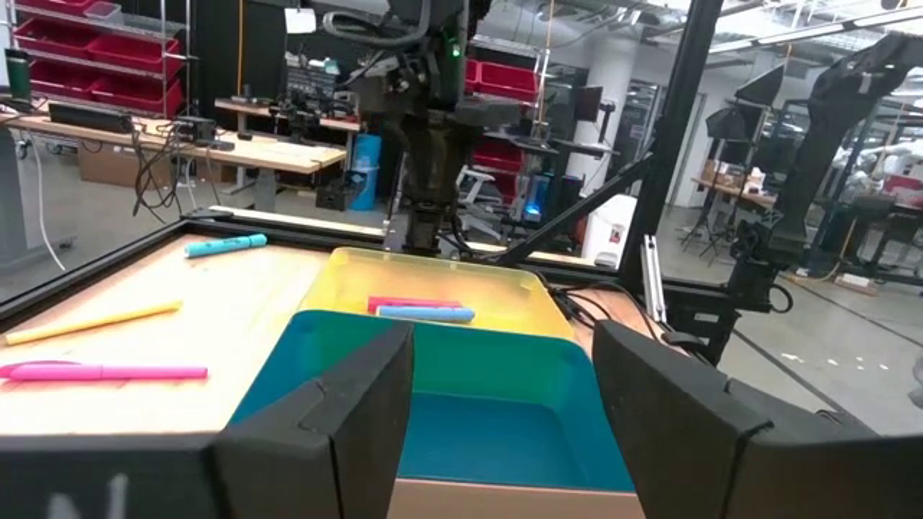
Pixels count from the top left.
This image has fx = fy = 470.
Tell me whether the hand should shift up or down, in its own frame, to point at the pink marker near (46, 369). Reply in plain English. To aim directly at the pink marker near (46, 369), the end effector must shift, in its own frame, down.
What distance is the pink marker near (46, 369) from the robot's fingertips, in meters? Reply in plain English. The distance from the fingertips to the pink marker near (46, 369) is 0.423 m.
